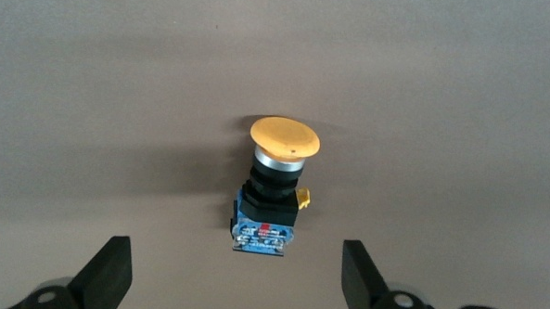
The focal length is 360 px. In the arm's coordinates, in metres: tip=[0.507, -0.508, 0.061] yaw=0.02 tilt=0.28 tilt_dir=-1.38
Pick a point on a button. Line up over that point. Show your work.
Button: pixel (273, 180)
Going straight down, the gripper lands at: (237, 203)
Error right in the image ~ 0.019 m
Error up in the image ~ 0.019 m
Image right, in the arm's axes = (cos(yaw), sin(yaw)) = (cos(0.02), sin(0.02)) = (1.000, 0.020)
Image up, in the arm's axes = (-sin(yaw), cos(yaw)) = (-0.020, 1.000)
Move = error right * image right + error up * image up = 0.019 * (1.000, 0.020) + 0.019 * (-0.020, 1.000) = (0.019, 0.019) m
New position = tip + move = (0.507, -0.508) + (0.019, 0.019) = (0.526, -0.489) m
Length of the move = sqrt(0.019**2 + 0.019**2) = 0.027 m
Lined up already (within 0.02 m)? 0.027 >= 0.02, so no
